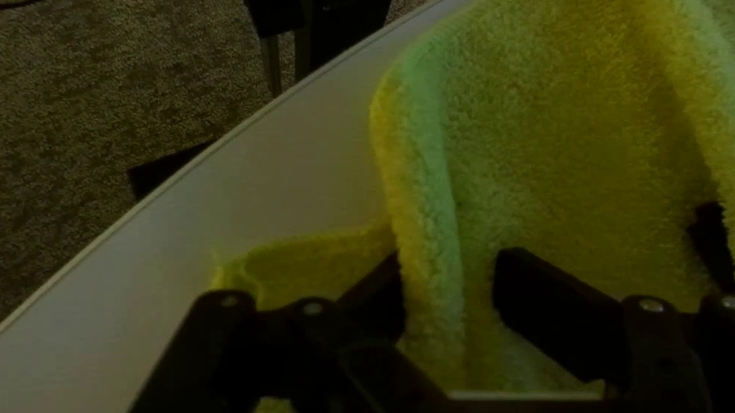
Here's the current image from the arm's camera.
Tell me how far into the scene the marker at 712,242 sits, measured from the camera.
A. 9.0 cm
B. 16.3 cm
B
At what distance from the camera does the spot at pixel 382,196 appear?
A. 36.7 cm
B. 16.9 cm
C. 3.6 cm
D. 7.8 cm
B
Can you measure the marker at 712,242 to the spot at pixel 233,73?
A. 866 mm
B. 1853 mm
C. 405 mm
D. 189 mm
A
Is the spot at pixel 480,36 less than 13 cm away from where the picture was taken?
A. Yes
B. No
B
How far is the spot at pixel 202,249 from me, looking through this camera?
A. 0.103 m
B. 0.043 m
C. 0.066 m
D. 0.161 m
D
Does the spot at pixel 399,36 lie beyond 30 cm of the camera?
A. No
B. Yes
A
